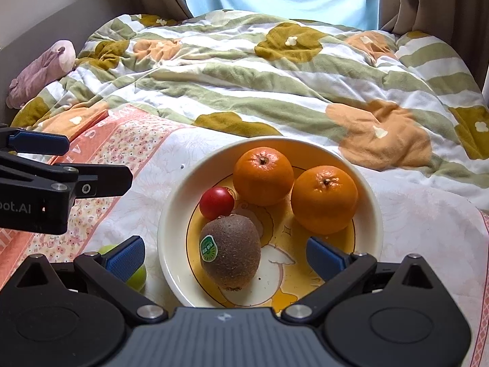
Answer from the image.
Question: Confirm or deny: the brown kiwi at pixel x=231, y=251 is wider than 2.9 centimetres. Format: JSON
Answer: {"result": true}

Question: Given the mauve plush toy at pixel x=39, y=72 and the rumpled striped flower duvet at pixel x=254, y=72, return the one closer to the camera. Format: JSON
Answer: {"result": "rumpled striped flower duvet"}

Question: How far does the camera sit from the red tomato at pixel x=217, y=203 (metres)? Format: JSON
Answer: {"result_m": 0.236}

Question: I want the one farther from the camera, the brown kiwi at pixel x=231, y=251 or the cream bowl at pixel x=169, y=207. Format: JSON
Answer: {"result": "cream bowl"}

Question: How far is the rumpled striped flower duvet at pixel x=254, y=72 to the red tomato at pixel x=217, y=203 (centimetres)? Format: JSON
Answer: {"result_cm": 60.8}

